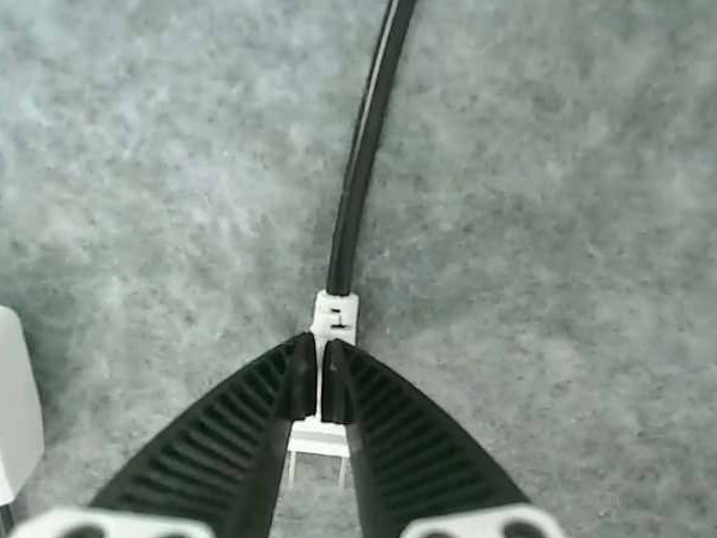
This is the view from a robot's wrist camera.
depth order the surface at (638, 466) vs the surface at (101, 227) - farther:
The surface at (638, 466)
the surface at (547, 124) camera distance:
11.3cm
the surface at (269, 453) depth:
9.5cm
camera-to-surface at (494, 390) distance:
13.6cm
